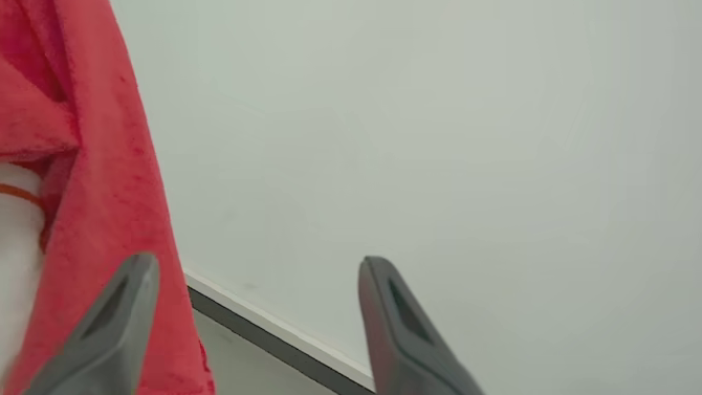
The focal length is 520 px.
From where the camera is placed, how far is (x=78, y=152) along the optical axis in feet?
0.539

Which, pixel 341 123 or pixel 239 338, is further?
pixel 239 338

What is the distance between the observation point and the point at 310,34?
70.7cm

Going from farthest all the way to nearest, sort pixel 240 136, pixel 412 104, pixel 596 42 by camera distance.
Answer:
pixel 240 136
pixel 412 104
pixel 596 42

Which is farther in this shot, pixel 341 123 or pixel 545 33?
pixel 341 123

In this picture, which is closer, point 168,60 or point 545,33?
point 545,33

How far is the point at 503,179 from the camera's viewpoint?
659 millimetres

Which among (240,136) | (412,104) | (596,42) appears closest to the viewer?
(596,42)

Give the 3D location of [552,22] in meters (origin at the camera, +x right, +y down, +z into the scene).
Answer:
(0.212, -0.187, 0.602)

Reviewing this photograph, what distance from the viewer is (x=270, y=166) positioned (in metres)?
0.782

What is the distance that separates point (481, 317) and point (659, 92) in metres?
0.329

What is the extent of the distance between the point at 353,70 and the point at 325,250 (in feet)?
0.864

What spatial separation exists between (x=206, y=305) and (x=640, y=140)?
67.7 centimetres

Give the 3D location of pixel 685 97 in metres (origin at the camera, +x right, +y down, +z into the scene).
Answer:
(0.333, -0.099, 0.573)

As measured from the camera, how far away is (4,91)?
0.493 ft

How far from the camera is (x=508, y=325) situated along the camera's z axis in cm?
70.0

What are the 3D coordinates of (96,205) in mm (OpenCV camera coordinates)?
(-87, 2, 166)

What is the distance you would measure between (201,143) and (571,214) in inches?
21.20

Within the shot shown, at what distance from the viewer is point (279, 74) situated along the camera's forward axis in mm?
740

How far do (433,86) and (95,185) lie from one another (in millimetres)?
549

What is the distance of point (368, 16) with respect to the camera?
67.4 centimetres

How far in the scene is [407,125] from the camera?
2.258ft

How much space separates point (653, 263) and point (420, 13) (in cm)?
38.9
